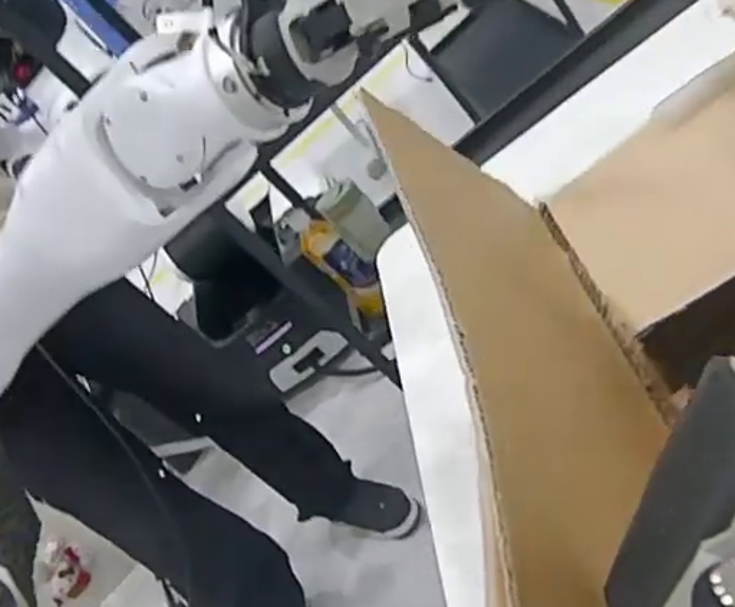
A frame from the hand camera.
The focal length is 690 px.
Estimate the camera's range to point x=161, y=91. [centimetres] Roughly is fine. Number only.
47

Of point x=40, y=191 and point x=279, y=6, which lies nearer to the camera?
point x=279, y=6

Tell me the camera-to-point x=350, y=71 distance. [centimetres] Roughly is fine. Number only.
42

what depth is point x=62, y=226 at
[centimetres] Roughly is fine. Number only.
52

